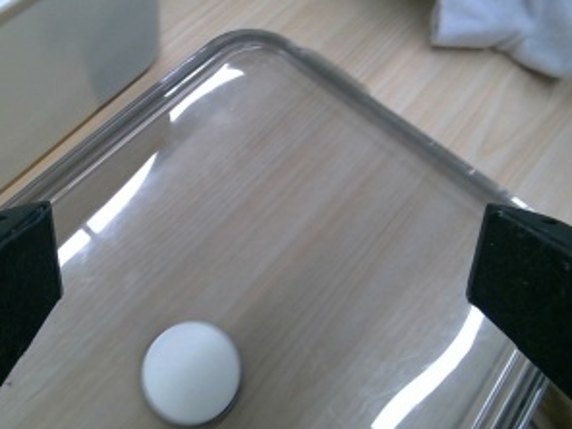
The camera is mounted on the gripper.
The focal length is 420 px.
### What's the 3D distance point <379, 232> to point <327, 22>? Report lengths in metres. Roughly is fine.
0.12

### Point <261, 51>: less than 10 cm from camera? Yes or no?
no

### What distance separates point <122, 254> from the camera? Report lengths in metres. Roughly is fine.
0.17

